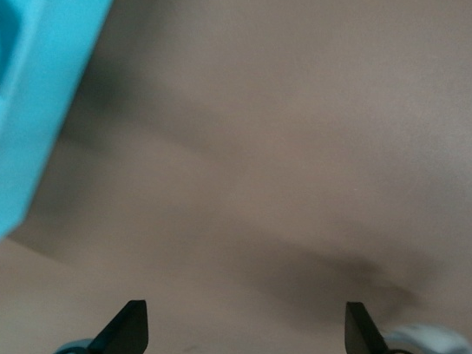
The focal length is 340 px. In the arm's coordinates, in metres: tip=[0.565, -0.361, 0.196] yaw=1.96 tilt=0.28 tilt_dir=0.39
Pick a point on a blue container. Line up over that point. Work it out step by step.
Blue container: pixel (43, 24)
Spot straight below the gripper: (256, 186)
Error right in the picture ≈ -0.126 m
Error up in the picture ≈ 0.144 m
Picture right, in the arm's axes = (cos(yaw), sin(yaw)) = (cos(1.96), sin(1.96)) = (-0.379, 0.925)
Picture up, in the arm's axes = (-sin(yaw), cos(yaw)) = (-0.925, -0.379)
Move = error right × picture right + error up × picture up = -0.126 × (-0.379, 0.925) + 0.144 × (-0.925, -0.379) = (-0.085, -0.171) m
Goal = tip + move = (0.565, -0.361) + (-0.085, -0.171) = (0.480, -0.532) m
Length of the move = √((-0.085)² + (-0.171)²) = 0.191 m
Lined up already (within 0.02 m)? 0.191 ≥ 0.02, so no
